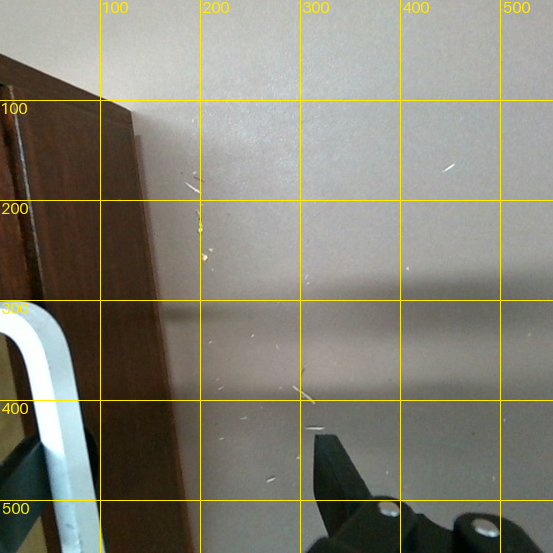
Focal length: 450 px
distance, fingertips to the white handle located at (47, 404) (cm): 5.5
